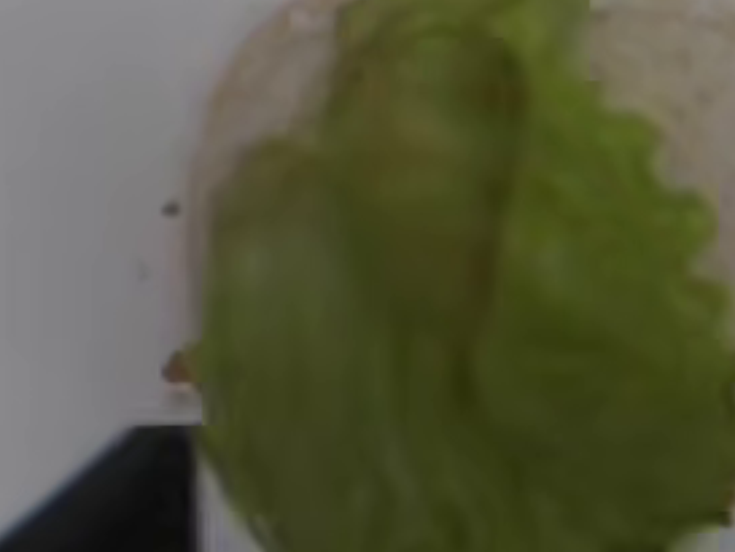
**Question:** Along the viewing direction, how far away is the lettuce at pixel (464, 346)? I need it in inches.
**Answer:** That's 5.0 in.

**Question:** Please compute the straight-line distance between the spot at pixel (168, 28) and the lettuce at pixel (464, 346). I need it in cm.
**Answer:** Approximately 6.3 cm.

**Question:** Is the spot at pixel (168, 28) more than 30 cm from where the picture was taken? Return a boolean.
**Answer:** False

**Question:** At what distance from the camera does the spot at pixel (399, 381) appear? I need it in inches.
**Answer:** Close to 5.2 in.

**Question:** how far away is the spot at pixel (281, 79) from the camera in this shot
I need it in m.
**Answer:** About 0.157 m from the camera.

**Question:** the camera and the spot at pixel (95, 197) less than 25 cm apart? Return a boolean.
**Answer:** True

